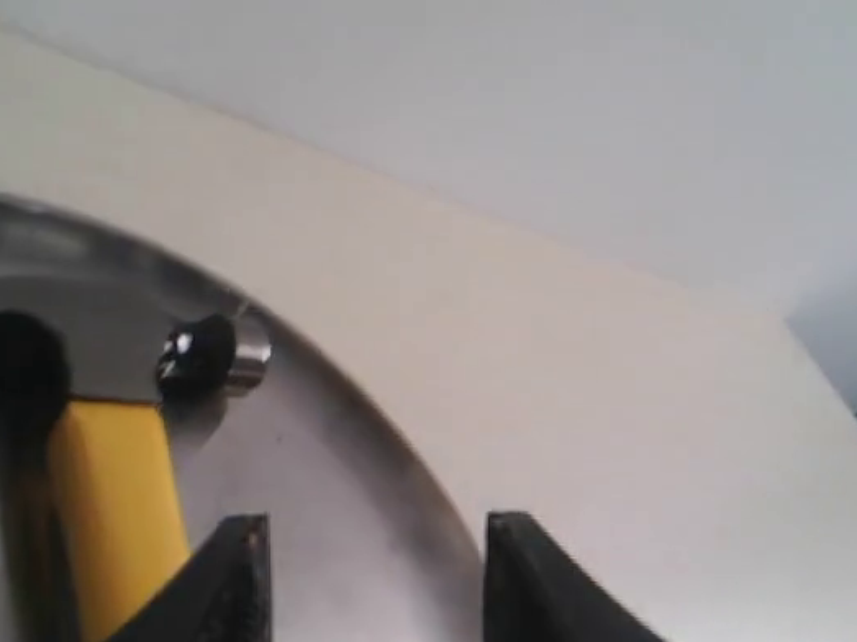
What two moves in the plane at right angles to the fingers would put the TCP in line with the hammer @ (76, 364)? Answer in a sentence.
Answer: The horizontal and vertical correction to target the hammer is 71 mm left and 3 mm up.
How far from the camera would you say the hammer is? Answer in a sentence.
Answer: The camera is separated from the hammer by 191 mm.
